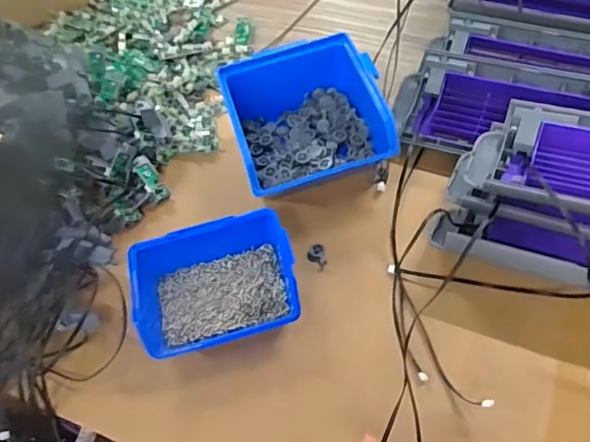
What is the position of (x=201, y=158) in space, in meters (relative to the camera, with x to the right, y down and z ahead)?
(-0.083, -0.055, 0.496)

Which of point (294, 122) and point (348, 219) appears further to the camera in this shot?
point (294, 122)

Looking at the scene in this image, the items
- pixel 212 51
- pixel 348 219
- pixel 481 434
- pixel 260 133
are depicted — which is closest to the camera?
pixel 481 434

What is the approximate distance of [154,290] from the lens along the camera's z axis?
0.396 m

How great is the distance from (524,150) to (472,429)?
19.0cm

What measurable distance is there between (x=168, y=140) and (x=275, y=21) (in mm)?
216

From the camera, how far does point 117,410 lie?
0.364m

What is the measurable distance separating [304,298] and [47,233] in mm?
207

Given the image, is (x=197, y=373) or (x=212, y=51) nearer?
(x=197, y=373)

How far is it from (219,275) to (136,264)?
0.059 m

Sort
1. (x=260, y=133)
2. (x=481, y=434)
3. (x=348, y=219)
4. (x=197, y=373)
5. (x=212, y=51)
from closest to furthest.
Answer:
(x=481, y=434) → (x=197, y=373) → (x=348, y=219) → (x=260, y=133) → (x=212, y=51)

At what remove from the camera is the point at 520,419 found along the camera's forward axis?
0.323m

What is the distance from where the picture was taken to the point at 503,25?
0.480m

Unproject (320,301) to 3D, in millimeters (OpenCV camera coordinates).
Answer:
(19, 59, 395)

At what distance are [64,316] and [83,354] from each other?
0.104 ft

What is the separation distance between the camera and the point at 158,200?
1.539 ft

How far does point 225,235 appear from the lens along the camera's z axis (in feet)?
1.327

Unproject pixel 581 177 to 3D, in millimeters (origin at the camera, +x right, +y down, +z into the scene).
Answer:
(189, -28, 357)

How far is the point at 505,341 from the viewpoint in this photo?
361mm

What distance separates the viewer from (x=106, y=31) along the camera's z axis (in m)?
0.627

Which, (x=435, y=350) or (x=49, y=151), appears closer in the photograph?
(x=435, y=350)

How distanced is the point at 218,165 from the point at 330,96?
118mm

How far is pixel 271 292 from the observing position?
0.389 m
